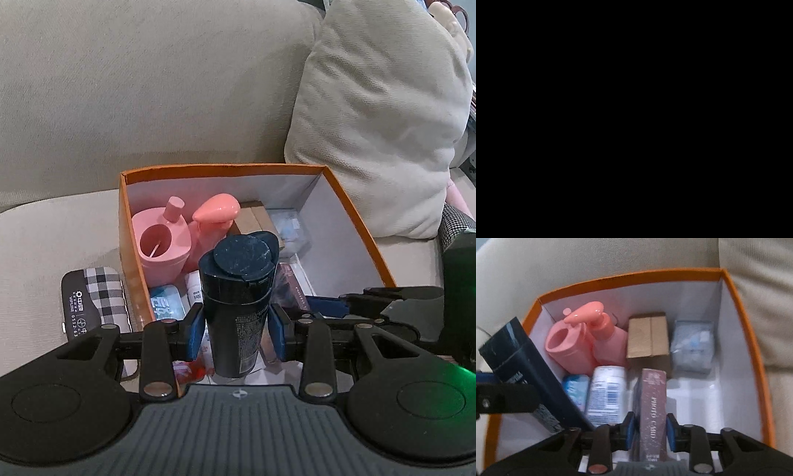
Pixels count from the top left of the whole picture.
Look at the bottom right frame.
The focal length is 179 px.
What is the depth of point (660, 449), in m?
0.117
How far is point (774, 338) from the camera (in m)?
0.182
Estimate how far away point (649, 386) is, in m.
0.136
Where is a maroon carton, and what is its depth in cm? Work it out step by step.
Location: (651, 404)
Edges: (640, 415), (666, 415)
Size in pixels = 666 - 640 = 26 px
Real size ≈ 1.9 cm
Distance = focal length * real size / size in pixels = 179 * 1.9 / 26 = 13.1 cm
